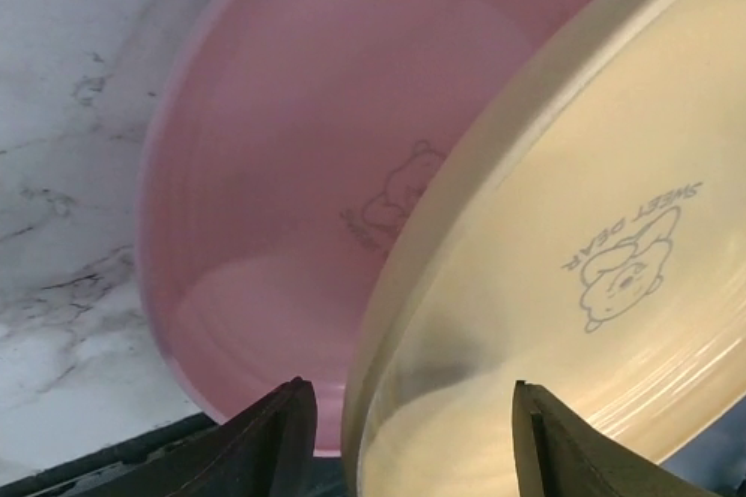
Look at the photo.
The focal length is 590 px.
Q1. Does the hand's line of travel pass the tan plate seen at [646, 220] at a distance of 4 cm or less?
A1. Nope

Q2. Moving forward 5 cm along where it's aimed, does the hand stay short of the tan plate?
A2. Nope

